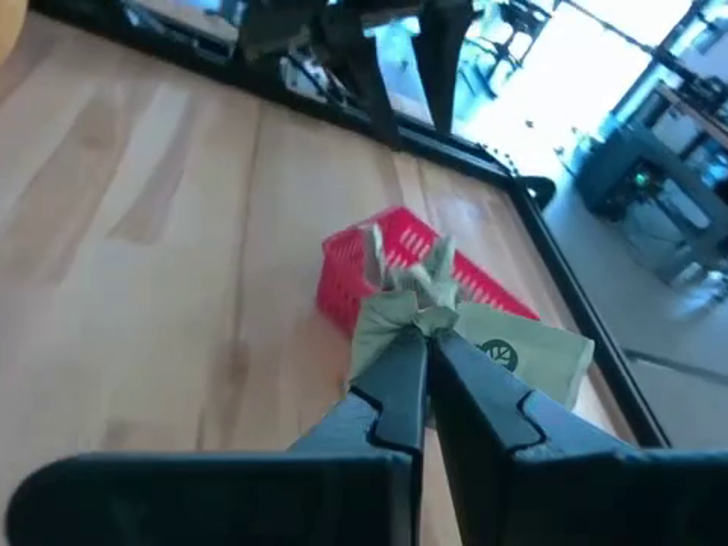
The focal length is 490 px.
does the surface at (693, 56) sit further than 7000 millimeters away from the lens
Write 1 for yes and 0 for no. 0
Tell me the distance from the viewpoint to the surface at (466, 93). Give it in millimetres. About 3775 millimeters
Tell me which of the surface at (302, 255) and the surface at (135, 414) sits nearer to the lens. The surface at (135, 414)
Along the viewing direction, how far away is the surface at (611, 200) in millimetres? About 3209 millimeters
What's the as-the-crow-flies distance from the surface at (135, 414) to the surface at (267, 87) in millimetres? About 411 millimeters
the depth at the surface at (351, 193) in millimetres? About 499 millimeters
